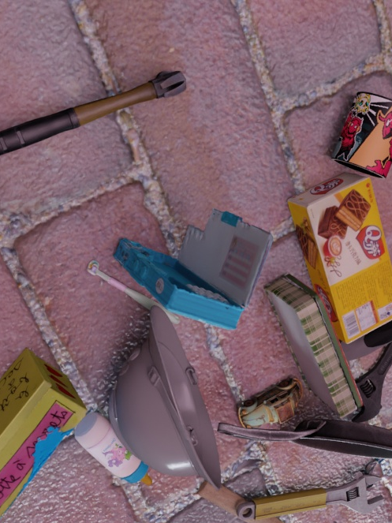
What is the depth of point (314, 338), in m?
1.03
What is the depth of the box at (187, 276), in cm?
87.1
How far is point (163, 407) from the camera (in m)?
0.91
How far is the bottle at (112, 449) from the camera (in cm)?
101.2
